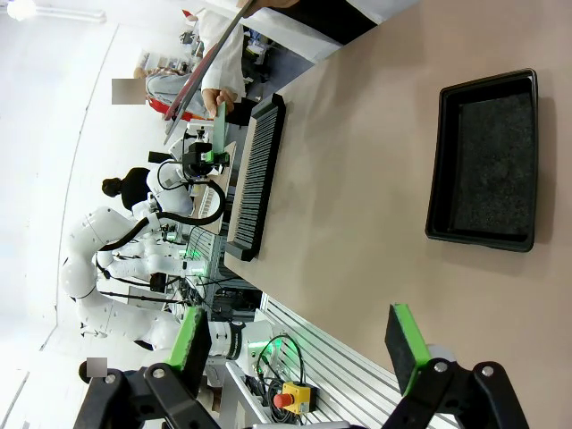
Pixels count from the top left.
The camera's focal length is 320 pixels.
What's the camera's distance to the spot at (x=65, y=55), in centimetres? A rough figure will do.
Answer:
363 centimetres.
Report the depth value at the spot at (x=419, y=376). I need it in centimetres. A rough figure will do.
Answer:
9 centimetres.
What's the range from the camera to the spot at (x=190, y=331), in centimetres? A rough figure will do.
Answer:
13 centimetres.
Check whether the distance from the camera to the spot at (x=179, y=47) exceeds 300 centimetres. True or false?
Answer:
True.
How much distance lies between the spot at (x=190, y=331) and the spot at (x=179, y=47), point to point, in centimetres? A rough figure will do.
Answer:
563 centimetres.
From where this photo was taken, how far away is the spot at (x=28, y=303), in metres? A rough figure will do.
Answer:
3.86 metres.
